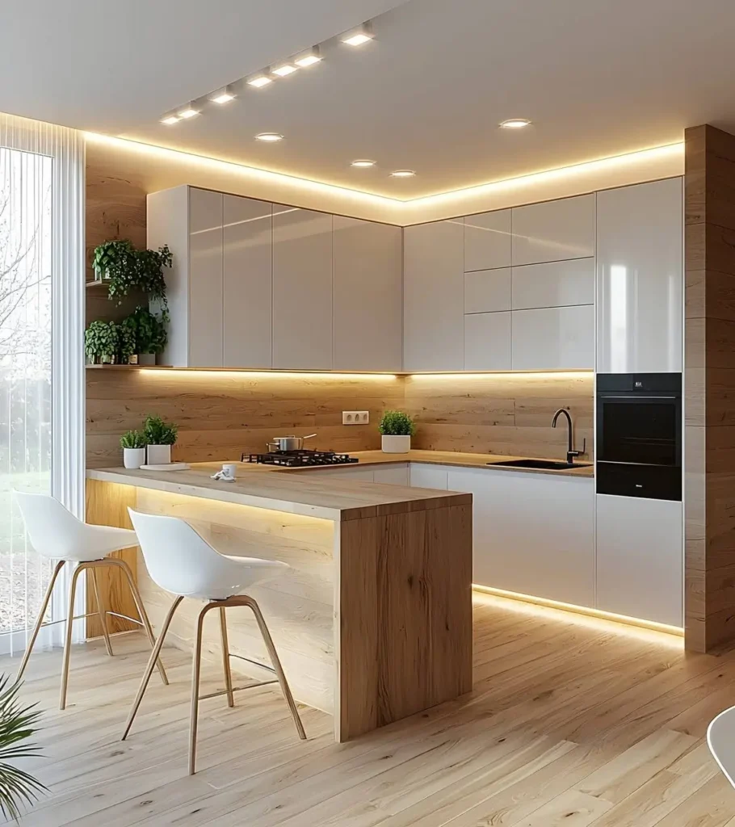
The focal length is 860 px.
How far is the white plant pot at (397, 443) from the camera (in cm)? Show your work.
Opposite edges: (381, 444), (411, 444)
True span ≈ 20.4 cm
Span in pixels = 411 - 381 = 30 px
Depth = focal length × true span / span in pixels = 860 × 20.4 / 30 = 584.8 cm
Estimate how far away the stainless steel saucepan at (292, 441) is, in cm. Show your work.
Opposite edges: (271, 442), (314, 437)
True span ≈ 27.0 cm
Span in pixels = √((314 - 271)² + (442 - 437)²) = 43 px
Depth = focal length × true span / span in pixels = 860 × 27.0 / 43 = 540.0 cm
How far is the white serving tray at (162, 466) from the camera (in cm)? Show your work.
Opposite edges: (140, 466), (190, 466)
True span ≈ 26.1 cm
Span in pixels = 190 - 140 = 50 px
Depth = focal length × true span / span in pixels = 860 × 26.1 / 50 = 448.9 cm
